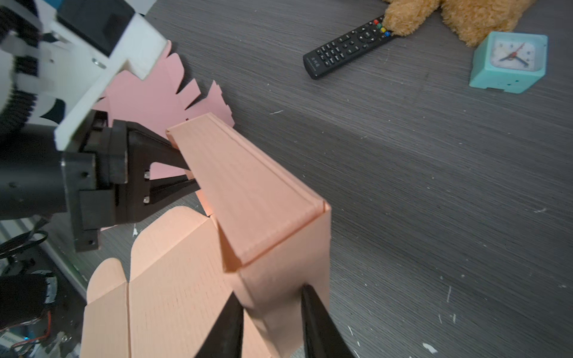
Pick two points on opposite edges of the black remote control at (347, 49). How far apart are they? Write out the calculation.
Real size ≈ 4.3 cm
Endpoints: (340, 36), (353, 59)
Size in pixels = sqrt((353 - 340)^2 + (59 - 36)^2) = 26 px
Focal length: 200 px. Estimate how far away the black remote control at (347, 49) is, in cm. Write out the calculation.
Distance = focal length * real size / size in pixels = 200 * 4.3 / 26 = 33.1 cm
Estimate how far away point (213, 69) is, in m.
0.386
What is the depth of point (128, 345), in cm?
16.1
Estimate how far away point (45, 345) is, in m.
0.287
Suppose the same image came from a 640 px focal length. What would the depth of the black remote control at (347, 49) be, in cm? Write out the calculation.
Distance = focal length * real size / size in pixels = 640 * 4.3 / 26 = 105.8 cm
